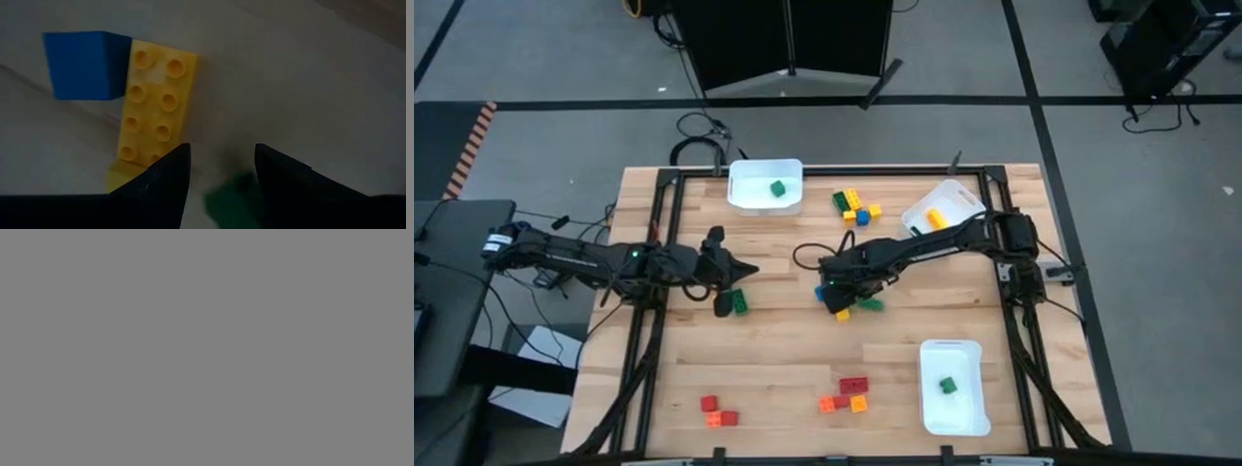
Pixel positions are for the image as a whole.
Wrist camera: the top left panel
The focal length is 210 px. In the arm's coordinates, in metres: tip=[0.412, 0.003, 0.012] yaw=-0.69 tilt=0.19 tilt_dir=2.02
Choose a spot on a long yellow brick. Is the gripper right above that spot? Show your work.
Long yellow brick: at (155, 108)
Going straight down, the gripper lands at: (227, 138)
Error right in the image ≈ -0.035 m
Error up in the image ≈ 0.023 m
Image right, in the arm's axes = (cos(yaw), sin(yaw)) = (cos(-0.69), sin(-0.69)) = (0.771, -0.637)
Image up, in the arm's axes = (-sin(yaw), cos(yaw)) = (0.637, 0.771)
Move = error right · image right + error up · image up = -0.035 · (0.771, -0.637) + 0.023 · (0.637, 0.771) = (-0.012, 0.040) m
New position = tip + move = (0.412, 0.003) + (-0.012, 0.040) = (0.400, 0.043) m
Distance to move = √((-0.012)² + 0.040²) = 0.042 m
Lined up (within 0.02 m)? 0.042 ≥ 0.02, so no
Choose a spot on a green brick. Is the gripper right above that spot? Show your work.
Green brick: at (234, 193)
Going straight down, the gripper lands at: (227, 138)
Error right in the image ≈ 0.007 m
Error up in the image ≈ -0.033 m
Image right, in the arm's axes = (cos(yaw), sin(yaw)) = (cos(-0.69), sin(-0.69)) = (0.771, -0.637)
Image up, in the arm's axes = (-sin(yaw), cos(yaw)) = (0.637, 0.771)
Move = error right · image right + error up · image up = 0.007 · (0.771, -0.637) + (-0.033) · (0.637, 0.771) = (-0.016, -0.030) m
New position = tip + move = (0.412, 0.003) + (-0.016, -0.030) = (0.396, -0.027) m
Distance to move = √((-0.016)² + (-0.030)²) = 0.034 m
Lined up (within 0.02 m)? 0.034 ≥ 0.02, so no
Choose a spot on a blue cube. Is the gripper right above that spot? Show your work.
Blue cube: at (83, 63)
Going straight down, the gripper lands at: (227, 138)
Error right in the image ≈ -0.065 m
Error up in the image ≈ 0.045 m
Image right, in the arm's axes = (cos(yaw), sin(yaw)) = (cos(-0.69), sin(-0.69)) = (0.771, -0.637)
Image up, in the arm's axes = (-sin(yaw), cos(yaw)) = (0.637, 0.771)
Move = error right · image right + error up · image up = -0.065 · (0.771, -0.637) + 0.045 · (0.637, 0.771) = (-0.021, 0.076) m
New position = tip + move = (0.412, 0.003) + (-0.021, 0.076) = (0.391, 0.079) m
Distance to move = √((-0.021)² + 0.076²) = 0.079 m
Lined up (within 0.02 m)? 0.079 ≥ 0.02, so no
